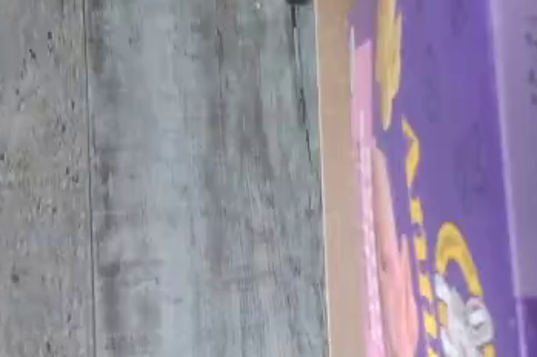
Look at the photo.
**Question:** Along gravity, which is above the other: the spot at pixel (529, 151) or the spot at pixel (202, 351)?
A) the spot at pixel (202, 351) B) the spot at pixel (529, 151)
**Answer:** B) the spot at pixel (529, 151)

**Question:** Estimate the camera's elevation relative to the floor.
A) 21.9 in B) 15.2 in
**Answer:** B) 15.2 in

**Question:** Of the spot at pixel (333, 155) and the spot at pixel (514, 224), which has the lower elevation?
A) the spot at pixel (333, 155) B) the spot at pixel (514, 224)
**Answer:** A) the spot at pixel (333, 155)

